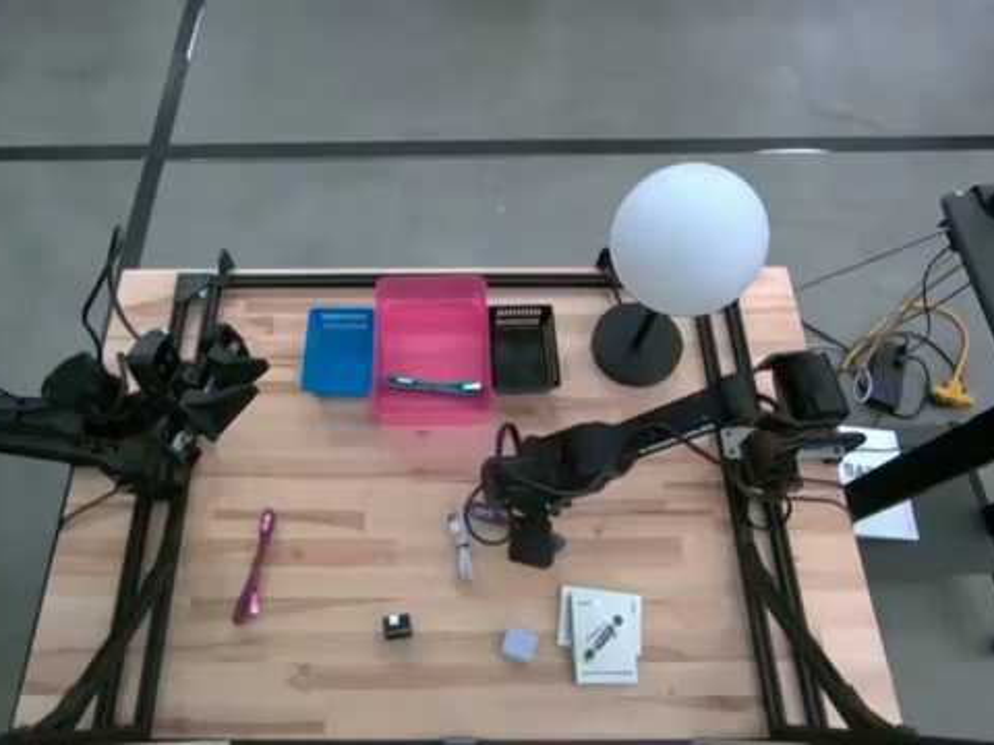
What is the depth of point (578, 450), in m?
0.777
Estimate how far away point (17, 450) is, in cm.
85.3
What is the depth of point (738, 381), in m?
0.680
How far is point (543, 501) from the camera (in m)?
0.876
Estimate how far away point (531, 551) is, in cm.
88.5
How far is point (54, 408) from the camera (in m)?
0.780
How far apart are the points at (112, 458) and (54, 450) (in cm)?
7.2
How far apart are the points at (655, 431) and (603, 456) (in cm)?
6.6
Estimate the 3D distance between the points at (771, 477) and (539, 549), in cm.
32.8
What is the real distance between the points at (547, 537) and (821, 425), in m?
0.376
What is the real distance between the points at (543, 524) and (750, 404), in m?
0.354
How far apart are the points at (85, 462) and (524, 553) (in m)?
0.604
